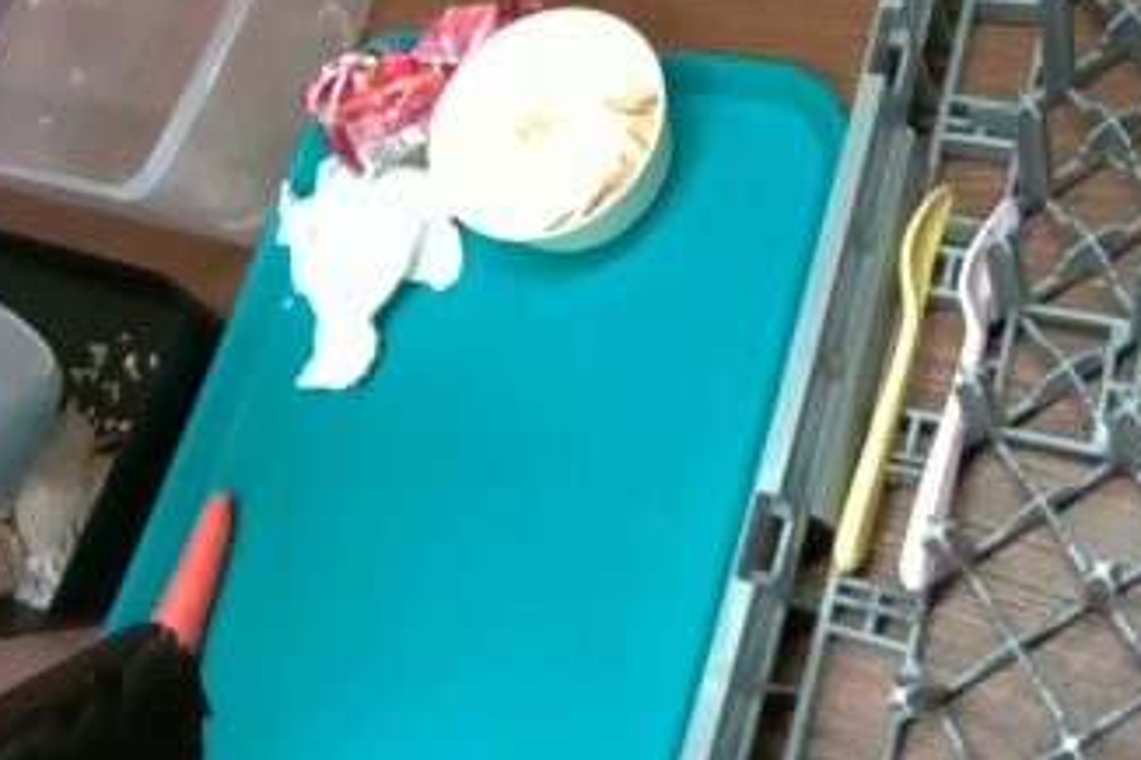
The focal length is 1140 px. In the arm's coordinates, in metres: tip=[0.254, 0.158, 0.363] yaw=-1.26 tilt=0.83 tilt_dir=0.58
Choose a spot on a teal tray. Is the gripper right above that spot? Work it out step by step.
Teal tray: pixel (484, 502)
Spot straight below the gripper: (1004, 700)
Error right in the picture ~ -0.225 m
Error up in the picture ~ 0.084 m
Picture right, in the arm's axes = (cos(yaw), sin(yaw)) = (cos(-1.26), sin(-1.26)) = (0.306, -0.952)
Picture up, in the arm's axes = (-sin(yaw), cos(yaw)) = (0.952, 0.306)
Move = error right * picture right + error up * picture up = -0.225 * (0.306, -0.952) + 0.084 * (0.952, 0.306) = (0.011, 0.240) m
New position = tip + move = (0.254, 0.158) + (0.011, 0.240) = (0.265, 0.398) m
Length of the move = sqrt(0.011**2 + 0.240**2) = 0.240 m
Lined up (within 0.02 m)? 0.240 >= 0.02, so no
